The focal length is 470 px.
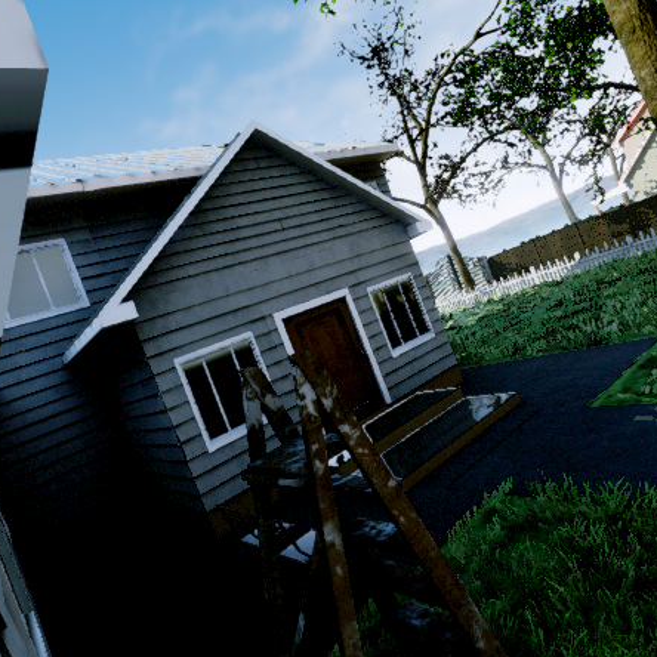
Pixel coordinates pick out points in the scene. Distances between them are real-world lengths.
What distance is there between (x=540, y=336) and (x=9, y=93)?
39.3 ft

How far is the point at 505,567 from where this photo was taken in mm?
3910

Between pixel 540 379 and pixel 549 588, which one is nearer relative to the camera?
pixel 549 588

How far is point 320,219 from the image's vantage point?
28.5ft

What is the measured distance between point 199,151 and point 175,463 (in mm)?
10797

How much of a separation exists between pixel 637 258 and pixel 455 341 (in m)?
9.07

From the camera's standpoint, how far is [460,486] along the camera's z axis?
5514 millimetres

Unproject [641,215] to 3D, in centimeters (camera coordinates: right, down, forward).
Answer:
(1825, -667, 2987)

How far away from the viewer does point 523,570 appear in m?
3.57

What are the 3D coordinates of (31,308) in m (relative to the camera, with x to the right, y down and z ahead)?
(-5.41, -0.36, 8.12)

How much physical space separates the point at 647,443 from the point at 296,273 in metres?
5.23

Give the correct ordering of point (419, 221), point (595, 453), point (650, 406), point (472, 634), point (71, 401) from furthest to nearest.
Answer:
point (419, 221) → point (71, 401) → point (650, 406) → point (595, 453) → point (472, 634)

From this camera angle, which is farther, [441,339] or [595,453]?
[441,339]

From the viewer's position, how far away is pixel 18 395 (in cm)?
767

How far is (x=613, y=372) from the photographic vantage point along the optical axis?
7.56 metres

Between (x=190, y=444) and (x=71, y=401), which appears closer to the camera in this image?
(x=190, y=444)

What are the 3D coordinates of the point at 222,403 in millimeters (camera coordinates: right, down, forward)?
(-1581, 1100, 6822)

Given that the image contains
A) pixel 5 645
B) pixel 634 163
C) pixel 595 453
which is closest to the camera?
pixel 5 645

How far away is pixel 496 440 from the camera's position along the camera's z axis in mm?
6510

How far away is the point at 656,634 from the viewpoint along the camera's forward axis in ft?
9.04

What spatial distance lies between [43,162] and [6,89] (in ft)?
48.7

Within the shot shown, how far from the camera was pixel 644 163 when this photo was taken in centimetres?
3190

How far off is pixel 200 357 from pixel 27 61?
19.3ft
